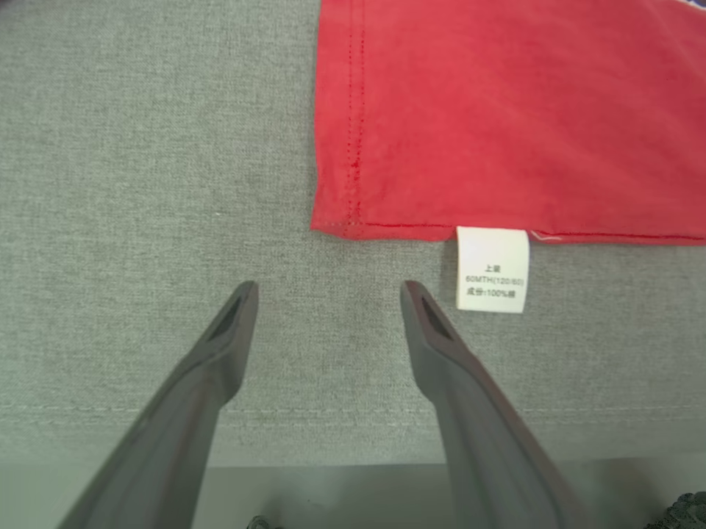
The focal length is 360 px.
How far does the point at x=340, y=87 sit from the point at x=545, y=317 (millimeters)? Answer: Just about 119 millimeters.
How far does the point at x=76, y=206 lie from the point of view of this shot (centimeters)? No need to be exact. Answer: About 12 centimeters.
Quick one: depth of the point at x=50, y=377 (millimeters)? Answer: Somewhere near 119 millimeters.
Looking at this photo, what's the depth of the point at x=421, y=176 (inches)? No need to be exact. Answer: 5 inches, roughly.
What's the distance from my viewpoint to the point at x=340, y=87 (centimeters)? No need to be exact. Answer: I'd say 13 centimeters.
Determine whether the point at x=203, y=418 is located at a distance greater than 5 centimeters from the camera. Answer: Yes
